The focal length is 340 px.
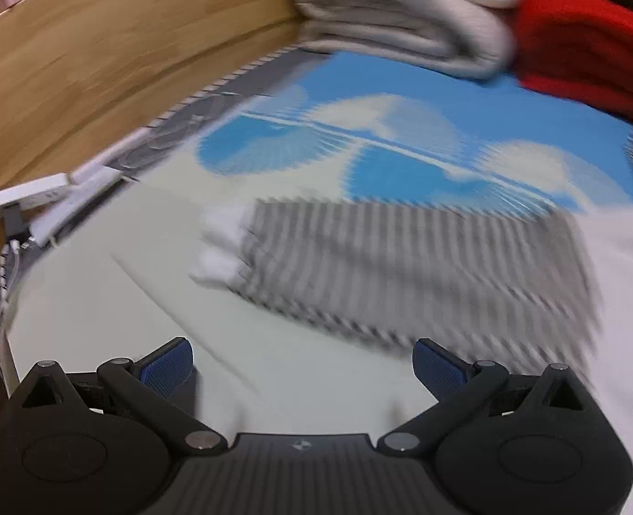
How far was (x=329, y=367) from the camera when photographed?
27.3 centimetres

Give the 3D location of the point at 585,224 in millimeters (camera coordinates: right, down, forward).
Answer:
(339, -42, 323)

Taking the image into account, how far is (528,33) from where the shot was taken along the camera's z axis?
50.1 centimetres

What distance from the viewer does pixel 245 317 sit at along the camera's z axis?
1.044ft

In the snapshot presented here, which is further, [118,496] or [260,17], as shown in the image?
[260,17]

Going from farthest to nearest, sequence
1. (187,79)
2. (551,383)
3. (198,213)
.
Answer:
(187,79)
(198,213)
(551,383)

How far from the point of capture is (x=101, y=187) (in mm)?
532

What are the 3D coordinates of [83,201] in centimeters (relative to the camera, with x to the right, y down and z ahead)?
(-42.3, -10.3, 50.3)

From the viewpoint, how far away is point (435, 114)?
0.530 metres

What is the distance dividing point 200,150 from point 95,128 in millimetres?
272

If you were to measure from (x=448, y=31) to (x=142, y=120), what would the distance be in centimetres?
72.6

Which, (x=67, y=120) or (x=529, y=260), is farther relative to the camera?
(x=67, y=120)

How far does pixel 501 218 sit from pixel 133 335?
1.414 feet

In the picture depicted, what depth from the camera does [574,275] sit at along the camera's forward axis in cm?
28.4

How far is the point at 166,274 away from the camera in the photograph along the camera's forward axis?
0.372 metres

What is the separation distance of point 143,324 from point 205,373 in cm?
10.4

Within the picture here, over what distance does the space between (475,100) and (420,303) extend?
487 millimetres

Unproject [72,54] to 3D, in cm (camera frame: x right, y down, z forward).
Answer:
(-46.8, -39.6, 43.6)

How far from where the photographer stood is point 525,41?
0.524 m

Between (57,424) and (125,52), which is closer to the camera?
(57,424)

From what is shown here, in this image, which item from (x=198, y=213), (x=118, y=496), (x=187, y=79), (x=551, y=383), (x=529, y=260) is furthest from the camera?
(x=187, y=79)

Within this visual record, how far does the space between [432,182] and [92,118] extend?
0.661 m

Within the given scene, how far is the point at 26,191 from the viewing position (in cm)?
42.6
